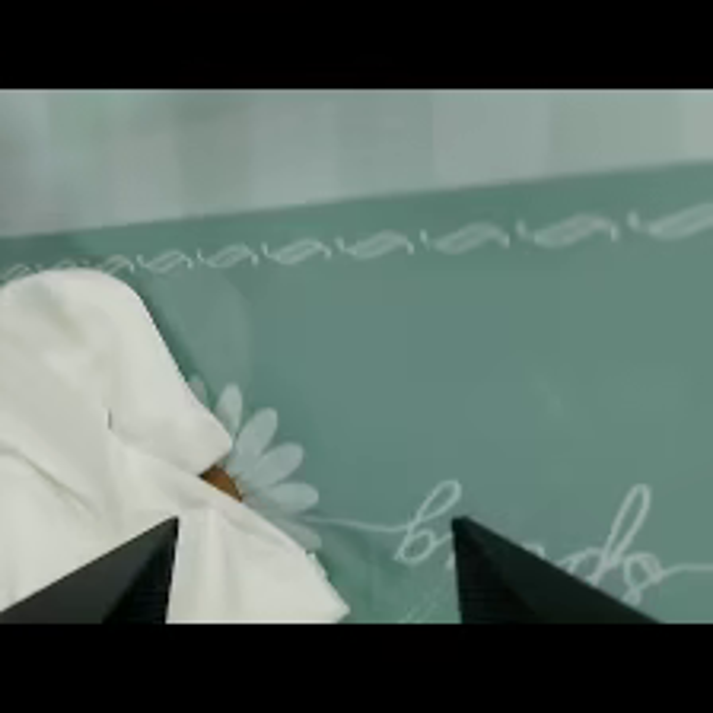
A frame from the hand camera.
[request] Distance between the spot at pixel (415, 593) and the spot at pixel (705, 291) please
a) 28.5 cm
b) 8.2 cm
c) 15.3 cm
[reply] c
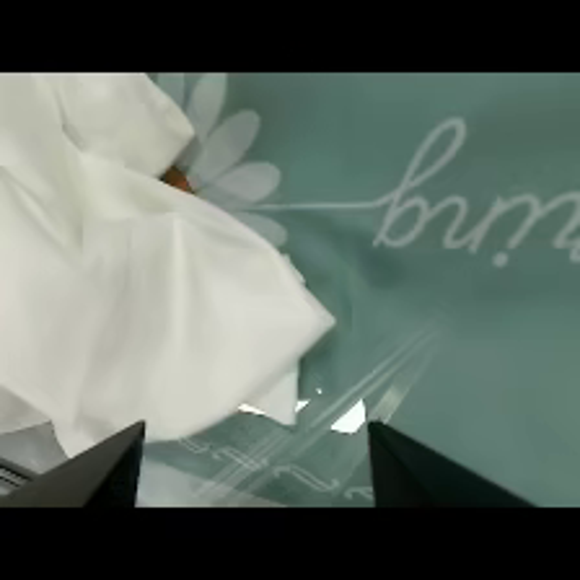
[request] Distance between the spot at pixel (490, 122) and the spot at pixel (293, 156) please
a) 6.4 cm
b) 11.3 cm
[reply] a
